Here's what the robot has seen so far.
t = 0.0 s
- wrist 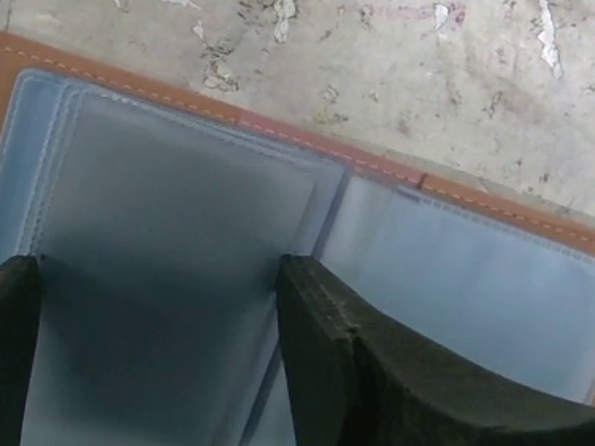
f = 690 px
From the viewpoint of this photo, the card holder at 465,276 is 0.16 m away.
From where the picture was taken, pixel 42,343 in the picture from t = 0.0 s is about 0.16 m away.
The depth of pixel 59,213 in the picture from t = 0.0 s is 0.15 m.
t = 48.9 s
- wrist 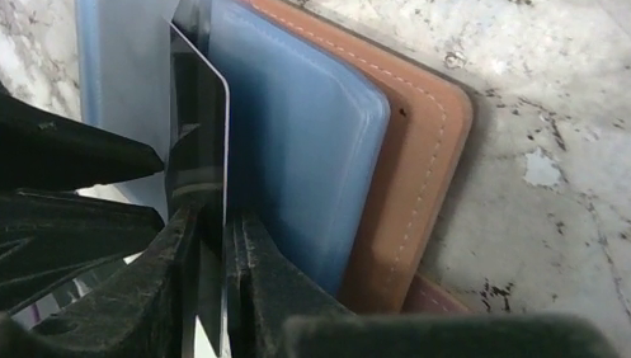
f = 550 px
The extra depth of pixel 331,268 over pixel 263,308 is 0.04 m.
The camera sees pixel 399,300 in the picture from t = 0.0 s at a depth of 0.16 m.
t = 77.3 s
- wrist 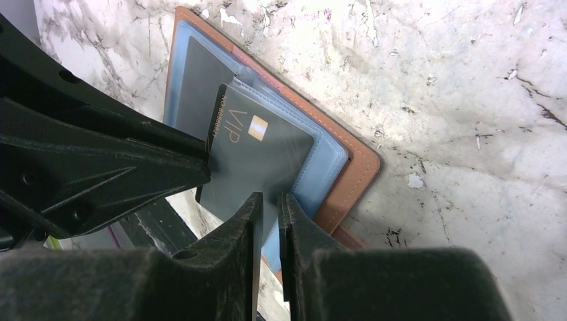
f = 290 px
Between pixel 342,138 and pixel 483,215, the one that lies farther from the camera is pixel 342,138.
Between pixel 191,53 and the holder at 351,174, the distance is 0.12 m.
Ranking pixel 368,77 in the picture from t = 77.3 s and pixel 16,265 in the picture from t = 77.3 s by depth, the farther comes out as pixel 368,77 in the picture from t = 77.3 s.
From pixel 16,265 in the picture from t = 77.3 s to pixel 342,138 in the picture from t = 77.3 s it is 0.11 m.
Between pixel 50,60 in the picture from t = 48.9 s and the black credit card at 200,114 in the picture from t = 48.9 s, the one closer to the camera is the black credit card at 200,114 in the picture from t = 48.9 s.
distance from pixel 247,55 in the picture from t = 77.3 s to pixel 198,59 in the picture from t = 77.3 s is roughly 0.04 m
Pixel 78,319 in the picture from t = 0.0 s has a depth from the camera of 0.16 m.
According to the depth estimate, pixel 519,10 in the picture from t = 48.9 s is 0.09 m from the camera.
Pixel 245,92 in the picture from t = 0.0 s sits 0.15 m from the camera.
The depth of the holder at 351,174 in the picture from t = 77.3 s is 0.13 m.
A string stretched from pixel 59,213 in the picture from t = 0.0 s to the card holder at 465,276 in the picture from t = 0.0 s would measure 0.09 m.
